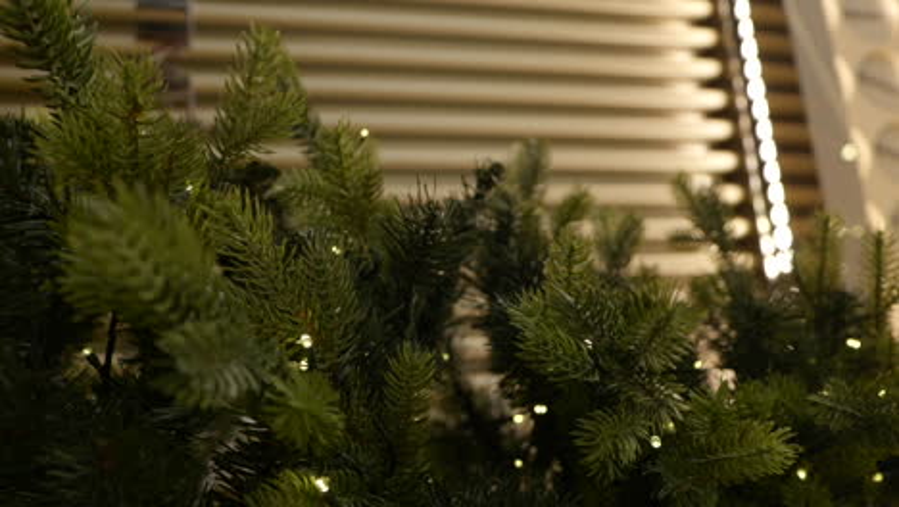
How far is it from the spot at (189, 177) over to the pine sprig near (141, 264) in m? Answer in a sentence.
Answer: Measured point to point, the spot at (189, 177) and the pine sprig near (141, 264) are 0.17 m apart.
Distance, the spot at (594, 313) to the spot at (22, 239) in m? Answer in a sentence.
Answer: The distance of the spot at (594, 313) from the spot at (22, 239) is about 0.33 m.
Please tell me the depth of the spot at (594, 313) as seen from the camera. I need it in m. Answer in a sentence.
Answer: The estimated depth of the spot at (594, 313) from the camera is 0.77 m.
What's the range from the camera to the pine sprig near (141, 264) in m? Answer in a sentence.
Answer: The camera sees the pine sprig near (141, 264) at a depth of 0.56 m.
